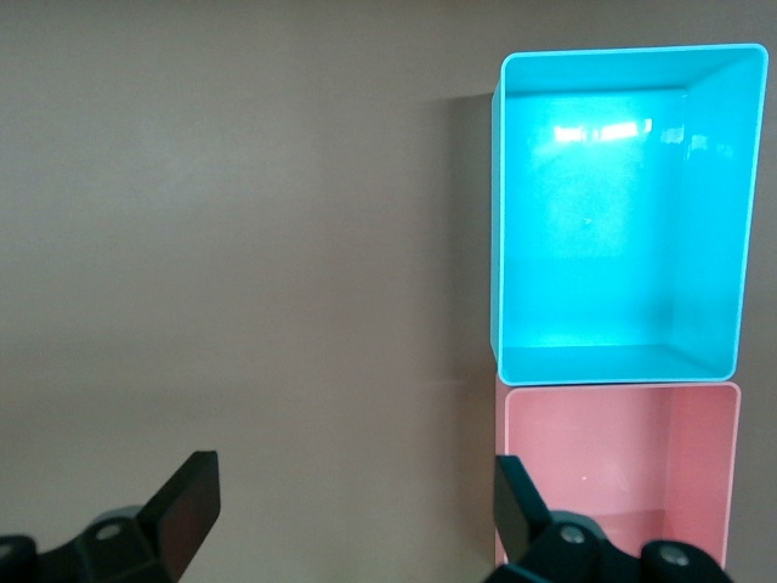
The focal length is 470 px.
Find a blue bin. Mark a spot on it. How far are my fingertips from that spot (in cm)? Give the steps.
Where the fingertips would meet: at (360, 464), depth ~ 16.4 cm
Blue bin: at (624, 163), depth ~ 53.8 cm
Ahead = object depth - fingertip depth = 53.8 - 16.4 = 37.4 cm
Right of the fingertips ~ 27.9 cm
Down from the fingertips ~ -21.0 cm
Straight-line distance = sqrt(ahead**2 + right**2 + down**2) = sqrt(37.4**2 + 27.9**2 + (-21.0)**2) = 51.2 cm
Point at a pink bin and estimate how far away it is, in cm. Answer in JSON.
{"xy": [633, 456], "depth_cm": 59.5}
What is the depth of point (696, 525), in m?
0.55
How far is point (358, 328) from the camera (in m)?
0.58
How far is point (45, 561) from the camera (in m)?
0.10
